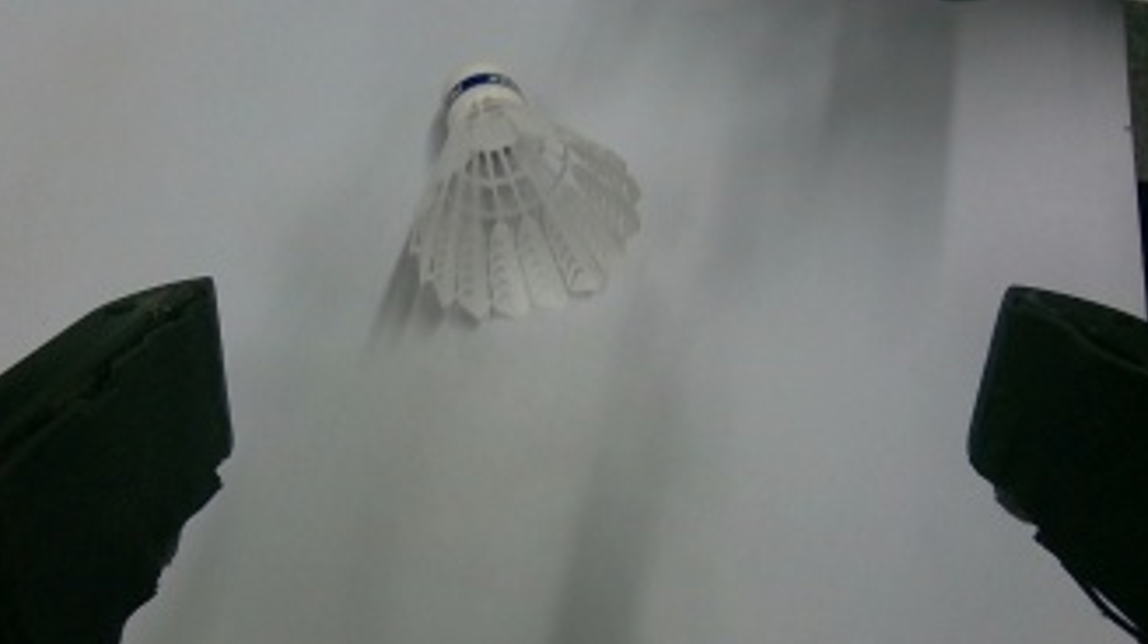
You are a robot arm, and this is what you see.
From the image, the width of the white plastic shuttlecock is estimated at 6.8 cm.
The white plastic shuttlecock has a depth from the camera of 24.2 cm.
